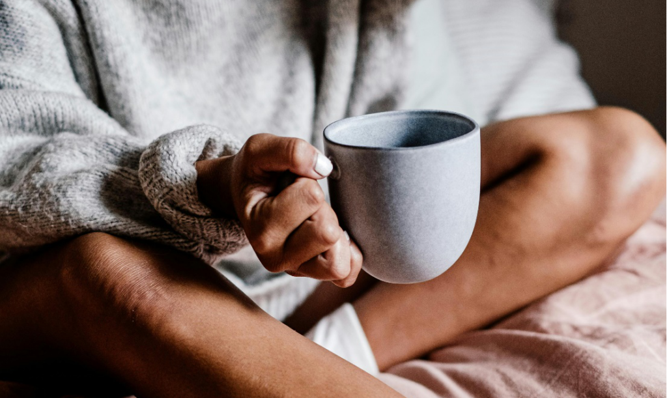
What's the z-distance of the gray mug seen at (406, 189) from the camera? roughly 34.7 cm
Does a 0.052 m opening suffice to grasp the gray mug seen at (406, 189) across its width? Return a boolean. false
